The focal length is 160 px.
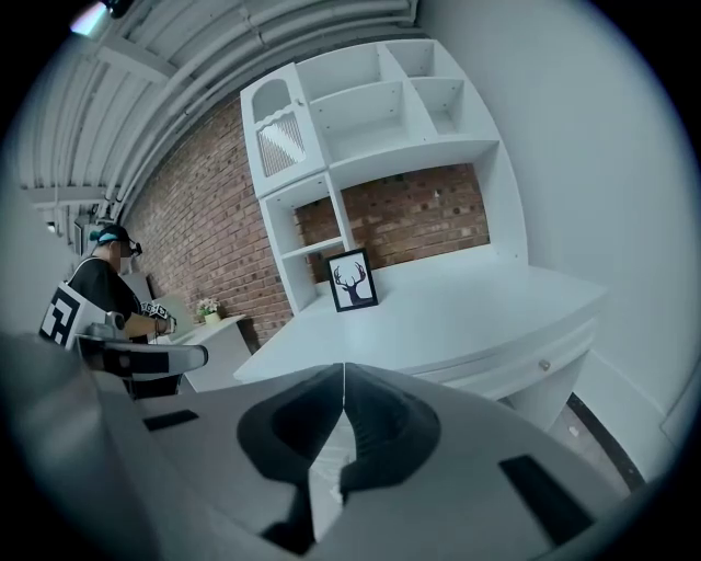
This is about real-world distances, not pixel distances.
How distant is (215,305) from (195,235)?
58.8 cm

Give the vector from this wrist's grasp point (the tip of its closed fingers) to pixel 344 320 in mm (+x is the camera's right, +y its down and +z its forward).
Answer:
(-1, 61, 403)

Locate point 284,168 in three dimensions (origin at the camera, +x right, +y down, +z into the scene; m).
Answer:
(-0.234, -0.433, 0.524)

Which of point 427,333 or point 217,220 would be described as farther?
point 217,220

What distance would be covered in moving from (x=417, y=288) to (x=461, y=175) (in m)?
0.703

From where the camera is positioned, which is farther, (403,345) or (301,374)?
(403,345)

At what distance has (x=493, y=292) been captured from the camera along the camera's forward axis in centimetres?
38.4

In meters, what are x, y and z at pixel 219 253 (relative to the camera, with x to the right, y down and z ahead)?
(-0.911, -0.217, 1.006)

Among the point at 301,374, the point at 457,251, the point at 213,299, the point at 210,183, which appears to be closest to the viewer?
the point at 301,374

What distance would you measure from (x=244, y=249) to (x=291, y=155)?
70.2 centimetres

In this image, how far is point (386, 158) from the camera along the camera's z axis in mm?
515

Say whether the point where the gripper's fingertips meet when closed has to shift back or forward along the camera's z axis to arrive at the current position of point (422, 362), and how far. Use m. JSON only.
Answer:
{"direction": "forward", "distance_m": 0.143}

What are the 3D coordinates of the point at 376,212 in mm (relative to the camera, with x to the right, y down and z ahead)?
(152, -373, 813)

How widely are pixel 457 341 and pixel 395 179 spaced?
0.816m

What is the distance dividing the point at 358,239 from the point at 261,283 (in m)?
0.680

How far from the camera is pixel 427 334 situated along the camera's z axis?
1.041 feet

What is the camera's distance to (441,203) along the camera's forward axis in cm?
75.1

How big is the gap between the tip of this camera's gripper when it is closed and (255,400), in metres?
0.060

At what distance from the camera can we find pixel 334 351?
35.7 cm

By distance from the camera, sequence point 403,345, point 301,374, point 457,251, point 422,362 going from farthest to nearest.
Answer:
1. point 457,251
2. point 403,345
3. point 422,362
4. point 301,374

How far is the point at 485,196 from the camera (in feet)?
2.001

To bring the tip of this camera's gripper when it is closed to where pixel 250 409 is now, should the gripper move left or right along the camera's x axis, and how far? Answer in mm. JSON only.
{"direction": "left", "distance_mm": 29}

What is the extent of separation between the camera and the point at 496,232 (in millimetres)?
616

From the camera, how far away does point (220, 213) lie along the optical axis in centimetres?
93.4

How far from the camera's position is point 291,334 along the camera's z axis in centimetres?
50.1

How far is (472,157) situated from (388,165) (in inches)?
16.83

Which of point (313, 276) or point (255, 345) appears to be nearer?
point (313, 276)
